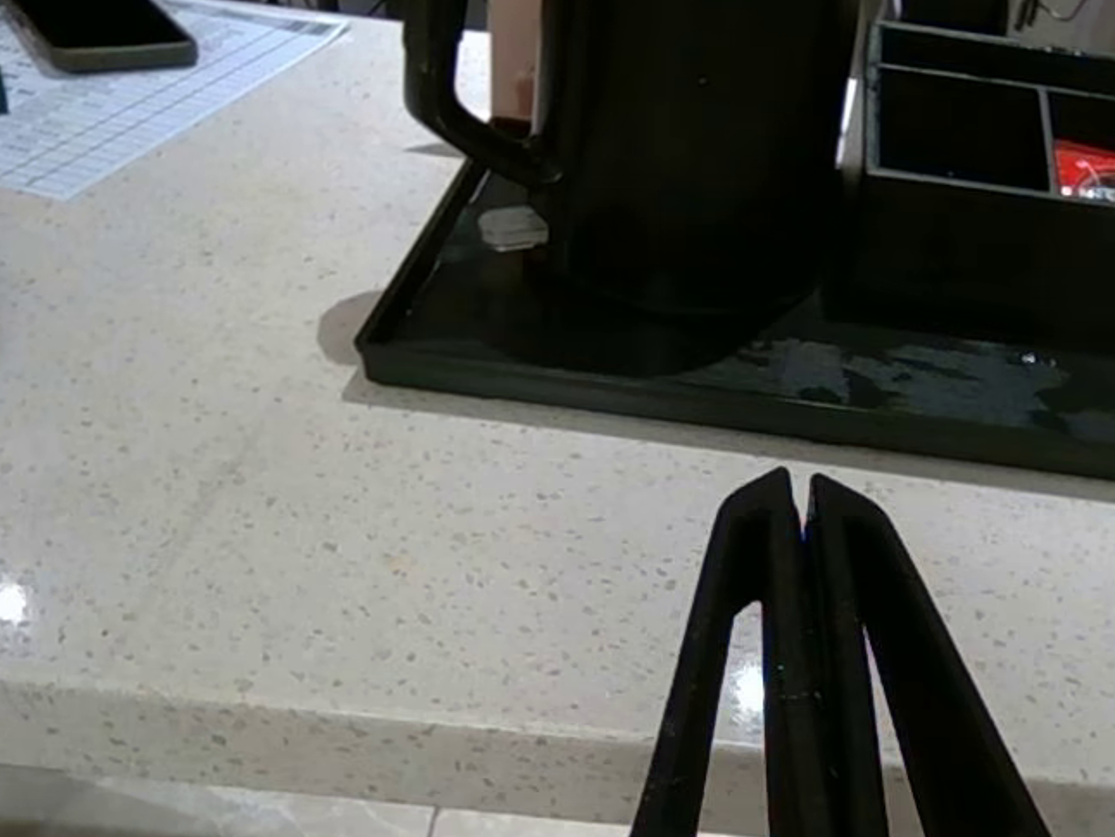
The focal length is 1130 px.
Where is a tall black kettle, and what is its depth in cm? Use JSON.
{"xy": [698, 25], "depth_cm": 40.7}
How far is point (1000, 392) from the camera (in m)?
0.464
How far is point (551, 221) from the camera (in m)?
0.475
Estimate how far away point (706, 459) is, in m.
0.408
